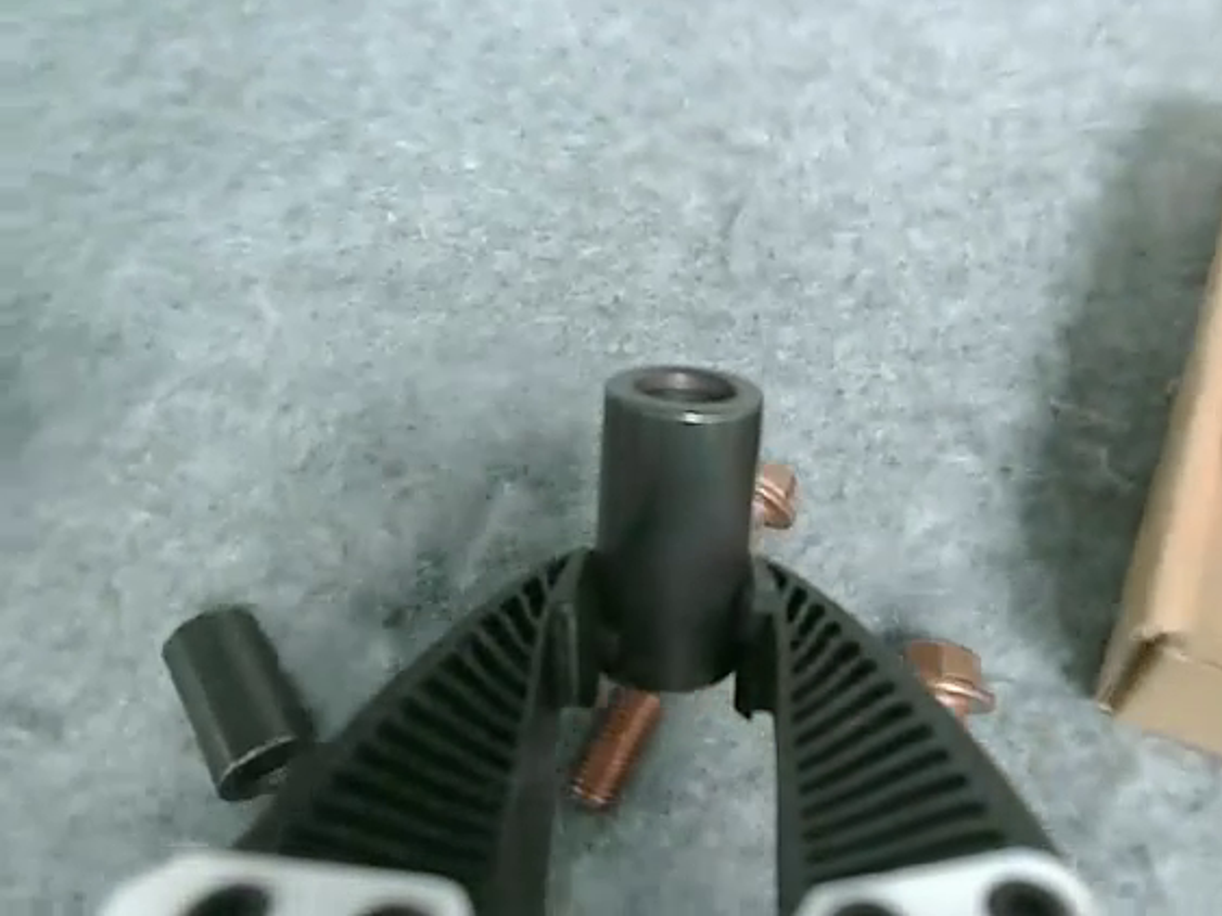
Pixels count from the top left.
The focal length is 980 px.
> Between the black sleeve at (678, 461) and the copper bolt at (617, 745), how far is it?
a) 0.023 metres b) 0.171 metres c) 0.045 metres d) 0.087 metres
d) 0.087 metres
> What is the longest measurement of the spare sleeve at (235, 700)?
a) 0.035 metres b) 0.075 metres c) 0.017 metres d) 0.158 metres
a) 0.035 metres
> How wide must the gripper open to fit around the black sleeve at (678, 461)?
a) 0.019 metres b) 0.009 metres
a) 0.019 metres
> Looking at this picture, how long is the black sleeve at (678, 461)?
a) 0.041 metres b) 0.028 metres c) 0.020 metres
a) 0.041 metres
> closer one? the spare sleeve at (235, 700) / the black sleeve at (678, 461)
a) the black sleeve b) the spare sleeve
a) the black sleeve
